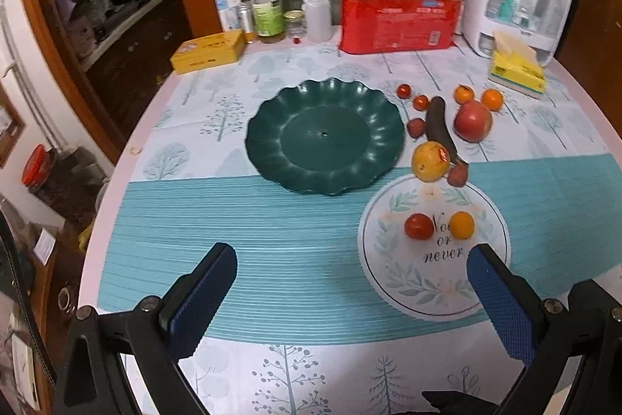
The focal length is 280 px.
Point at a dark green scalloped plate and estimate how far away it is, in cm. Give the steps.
Pixel: (328, 136)
Endpoints: (247, 129), (403, 142)
Size in the image = sqrt((403 - 247)**2 + (142 - 129)**2) = 157 px
Physical size ~ 23.9 cm
Depth = focal length * physical size / size in the image = 280 * 23.9 / 157 = 42.6 cm
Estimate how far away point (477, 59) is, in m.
0.59
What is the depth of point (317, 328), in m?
0.26
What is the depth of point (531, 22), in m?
0.49
